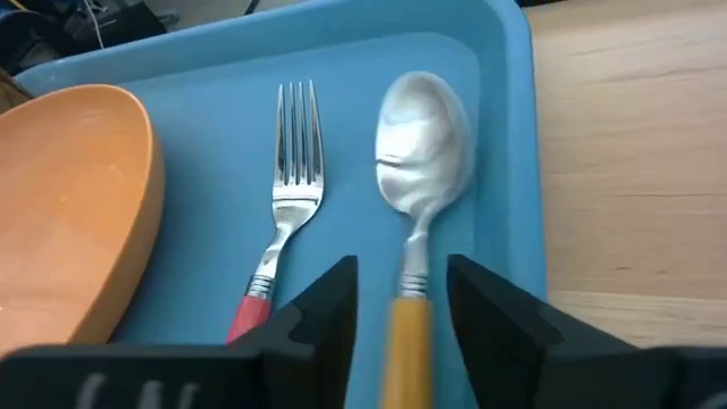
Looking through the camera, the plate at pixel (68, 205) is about 22.4 cm away.
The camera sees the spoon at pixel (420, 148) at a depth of 14.8 cm.
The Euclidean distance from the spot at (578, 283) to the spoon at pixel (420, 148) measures 7.4 cm.
